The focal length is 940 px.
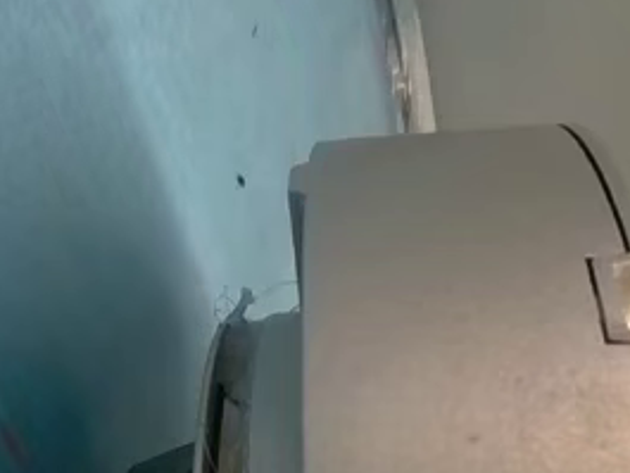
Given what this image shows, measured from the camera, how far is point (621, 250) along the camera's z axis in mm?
79

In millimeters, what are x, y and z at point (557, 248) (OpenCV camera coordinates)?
(20, 1, 79)

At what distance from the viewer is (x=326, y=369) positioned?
71mm

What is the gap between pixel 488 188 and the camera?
8.5cm

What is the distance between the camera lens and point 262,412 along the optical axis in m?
0.079

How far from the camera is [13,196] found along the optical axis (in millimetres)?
106

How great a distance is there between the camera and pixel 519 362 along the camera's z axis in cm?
7.2

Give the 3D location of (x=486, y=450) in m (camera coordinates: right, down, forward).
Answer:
(0.013, 0.016, 0.068)

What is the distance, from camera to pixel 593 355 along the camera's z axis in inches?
2.83

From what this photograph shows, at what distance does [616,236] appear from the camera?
0.080 meters

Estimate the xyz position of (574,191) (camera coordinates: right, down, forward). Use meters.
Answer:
(0.024, -0.004, 0.085)

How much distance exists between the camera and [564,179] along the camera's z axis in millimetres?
87
